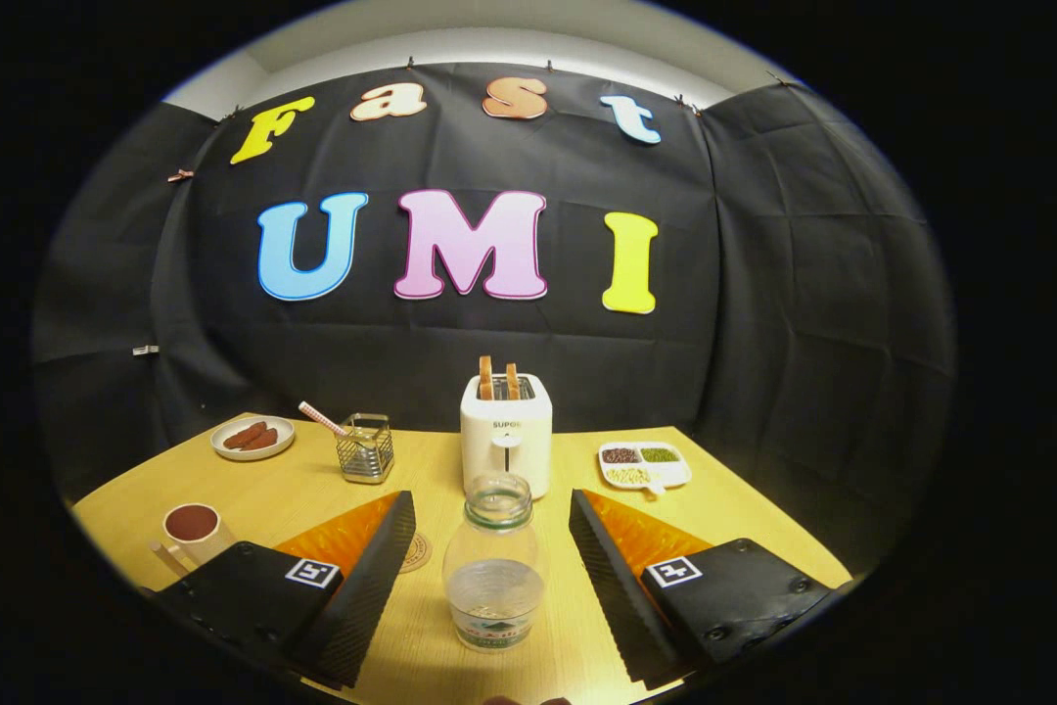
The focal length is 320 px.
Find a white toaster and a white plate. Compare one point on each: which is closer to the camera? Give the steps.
White toaster: pixel (508, 424), depth ≈ 36.5 cm
White plate: pixel (234, 427), depth ≈ 53.5 cm
Comparison: 36.5 < 53.5
Closer to the camera: white toaster
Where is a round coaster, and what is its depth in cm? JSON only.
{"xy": [421, 546], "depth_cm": 28.1}
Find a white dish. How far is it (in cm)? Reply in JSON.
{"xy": [668, 473], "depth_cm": 42.3}
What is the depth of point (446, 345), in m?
0.683
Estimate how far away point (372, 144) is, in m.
0.578
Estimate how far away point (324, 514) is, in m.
0.323
